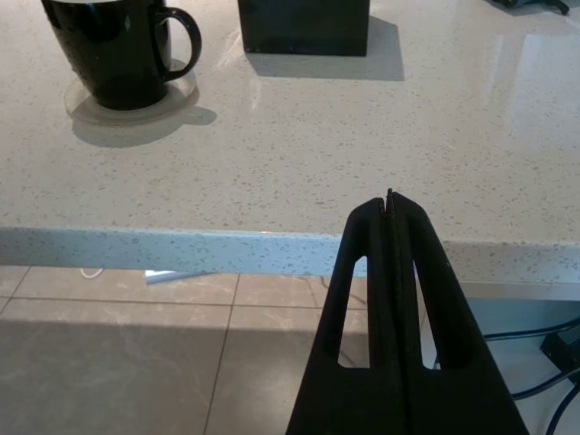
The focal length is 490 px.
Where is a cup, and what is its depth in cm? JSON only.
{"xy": [108, 13], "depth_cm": 35.8}
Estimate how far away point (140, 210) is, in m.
0.324
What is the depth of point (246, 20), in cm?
46.9
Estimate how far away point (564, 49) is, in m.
0.500
